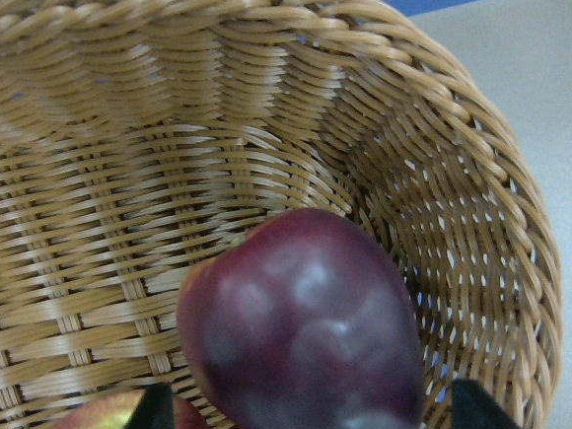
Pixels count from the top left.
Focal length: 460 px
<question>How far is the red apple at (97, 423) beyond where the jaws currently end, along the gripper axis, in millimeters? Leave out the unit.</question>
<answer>12</answer>
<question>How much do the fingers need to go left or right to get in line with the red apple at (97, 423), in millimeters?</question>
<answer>left by 80</answer>
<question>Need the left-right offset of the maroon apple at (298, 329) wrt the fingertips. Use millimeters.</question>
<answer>left by 5</answer>
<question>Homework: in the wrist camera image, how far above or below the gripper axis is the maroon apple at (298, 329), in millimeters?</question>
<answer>up by 28</answer>
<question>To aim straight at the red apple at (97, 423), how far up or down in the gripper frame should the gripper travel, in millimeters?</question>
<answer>down by 19</answer>
